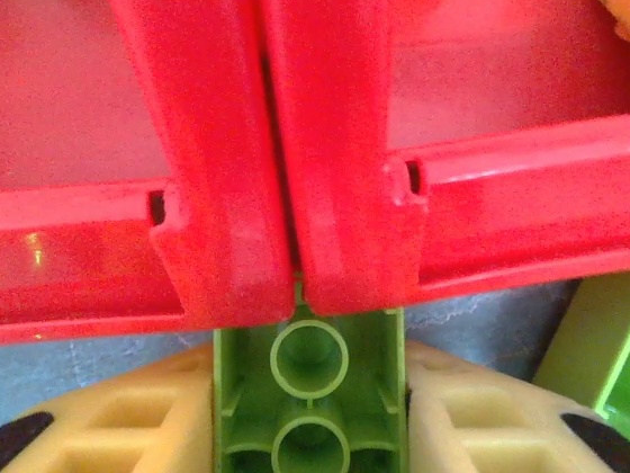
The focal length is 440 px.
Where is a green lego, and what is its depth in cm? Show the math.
Pixel: (311, 385)
Endpoints: (215, 385), (405, 385)
Apparent size = 405 − 215 = 190 px
Physical size ≈ 3.1 cm
Distance from the camera = focal length × physical size / apparent size = 440 × 3.1 / 190 = 7.2 cm
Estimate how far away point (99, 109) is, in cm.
9.8
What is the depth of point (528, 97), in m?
0.10
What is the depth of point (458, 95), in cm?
10.0
